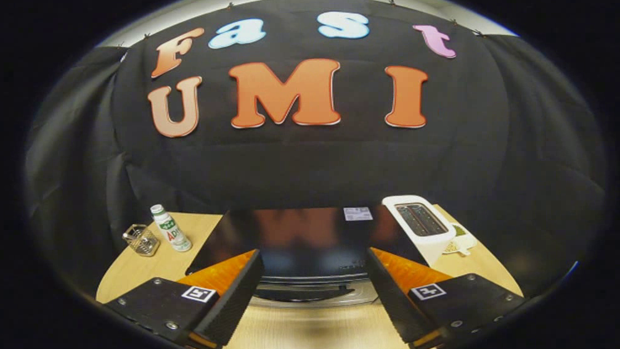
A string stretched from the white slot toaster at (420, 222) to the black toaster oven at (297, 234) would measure 279 mm.
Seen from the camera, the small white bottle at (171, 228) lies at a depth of 440 mm.
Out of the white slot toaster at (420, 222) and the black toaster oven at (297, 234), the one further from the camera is the white slot toaster.
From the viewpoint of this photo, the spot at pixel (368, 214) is 376 mm away.
